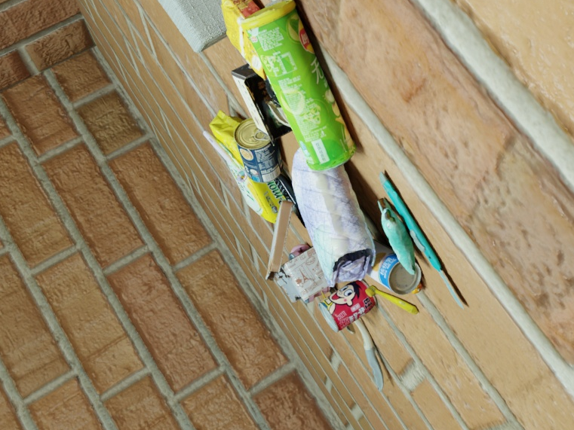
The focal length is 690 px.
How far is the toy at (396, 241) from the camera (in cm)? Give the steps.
Edge pixels: (381, 198), (416, 274)
Real size across the view ≈ 11.3 cm
Apparent size = sqrt((416 - 381)^2 + (274 - 198)^2) = 84 px
Distance from the camera = focal length * real size / apparent size = 690 * 11.3 / 84 = 92.8 cm
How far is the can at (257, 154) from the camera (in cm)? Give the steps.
Edge pixels: (248, 119), (269, 182)
Real size across the view ≈ 12.5 cm
Apparent size = sqrt((269 - 248)^2 + (182 - 119)^2) = 66 px
Distance from the camera = focal length * real size / apparent size = 690 * 12.5 / 66 = 130.7 cm
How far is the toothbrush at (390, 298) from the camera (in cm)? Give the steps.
Edge pixels: (366, 288), (418, 312)
Real size across the view ≈ 9.7 cm
Apparent size = sqrt((418 - 366)^2 + (312 - 288)^2) = 57 px
Distance from the camera = focal length * real size / apparent size = 690 * 9.7 / 57 = 117.4 cm
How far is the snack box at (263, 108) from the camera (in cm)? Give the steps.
Edge pixels: (239, 66), (279, 138)
Real size across the view ≈ 13.4 cm
Apparent size = sqrt((279 - 239)^2 + (138 - 66)^2) = 82 px
Distance from the camera = focal length * real size / apparent size = 690 * 13.4 / 82 = 112.8 cm
